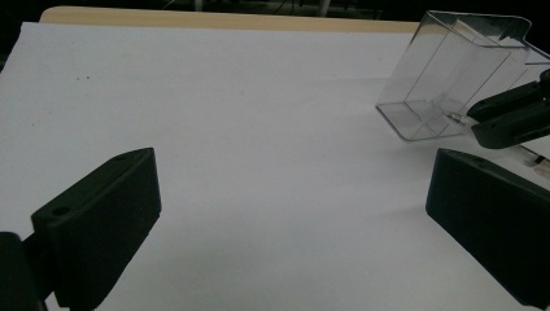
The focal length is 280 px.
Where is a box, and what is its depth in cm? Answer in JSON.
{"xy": [454, 71], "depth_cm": 21.9}
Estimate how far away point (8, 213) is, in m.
0.164
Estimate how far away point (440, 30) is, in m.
0.224
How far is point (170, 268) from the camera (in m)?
0.160
